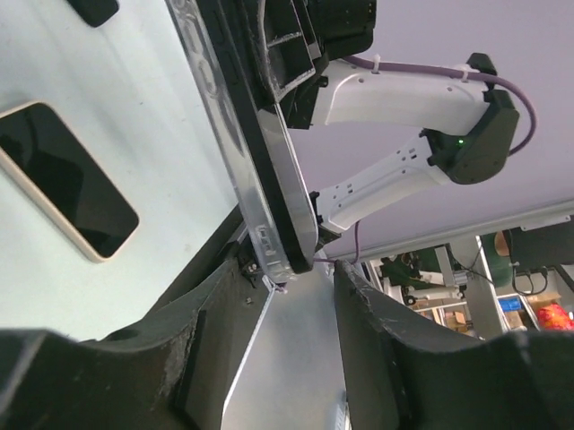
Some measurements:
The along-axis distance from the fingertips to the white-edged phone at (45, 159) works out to 15.5cm.
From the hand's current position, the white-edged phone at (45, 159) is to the left.
